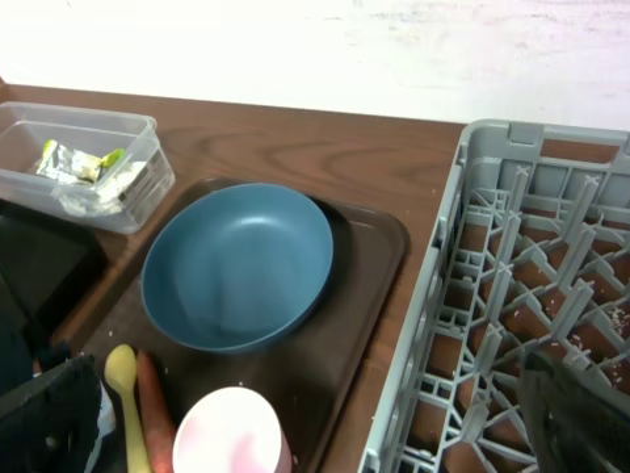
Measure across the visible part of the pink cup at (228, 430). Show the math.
Actual size ≈ 7.4 cm
Opposite edges: (179, 430), (281, 430)
Size in pixels = 281 - 179 = 102 px
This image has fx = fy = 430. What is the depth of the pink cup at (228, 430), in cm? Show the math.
Depth = focal length × actual size / size in pixels = 430 × 7.4 / 102 = 31.2 cm
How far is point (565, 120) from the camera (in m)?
0.504
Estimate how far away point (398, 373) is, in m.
0.280
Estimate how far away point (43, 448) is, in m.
0.081
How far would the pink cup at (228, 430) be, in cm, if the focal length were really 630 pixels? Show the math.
Depth = focal length × actual size / size in pixels = 630 × 7.4 / 102 = 45.7 cm
